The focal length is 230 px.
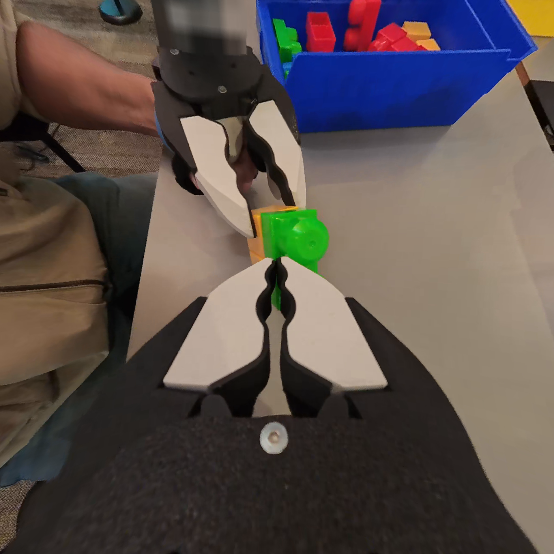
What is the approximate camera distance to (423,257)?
0.952 feet

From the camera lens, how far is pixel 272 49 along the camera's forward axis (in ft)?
1.00

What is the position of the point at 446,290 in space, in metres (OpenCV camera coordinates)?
(0.204, 0.016, 0.279)

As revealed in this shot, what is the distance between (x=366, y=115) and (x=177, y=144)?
286 mm

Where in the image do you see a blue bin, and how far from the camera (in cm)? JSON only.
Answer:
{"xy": [389, 84], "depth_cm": 27.8}

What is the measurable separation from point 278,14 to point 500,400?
590 mm

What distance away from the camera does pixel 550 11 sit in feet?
1.36

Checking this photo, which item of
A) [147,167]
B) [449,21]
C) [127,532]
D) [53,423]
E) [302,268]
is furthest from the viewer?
[147,167]

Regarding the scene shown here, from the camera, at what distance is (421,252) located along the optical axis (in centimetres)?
29.3

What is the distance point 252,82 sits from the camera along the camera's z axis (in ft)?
0.56

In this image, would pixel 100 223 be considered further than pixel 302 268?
Yes

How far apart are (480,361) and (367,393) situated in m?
0.29

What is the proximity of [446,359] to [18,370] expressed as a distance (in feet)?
1.47

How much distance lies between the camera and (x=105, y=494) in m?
0.04

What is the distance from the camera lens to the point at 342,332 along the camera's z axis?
0.260 ft

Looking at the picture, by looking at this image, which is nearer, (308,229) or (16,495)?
(308,229)

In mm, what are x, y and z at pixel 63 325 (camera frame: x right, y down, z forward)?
(-263, 60, 285)

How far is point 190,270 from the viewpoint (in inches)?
10.32
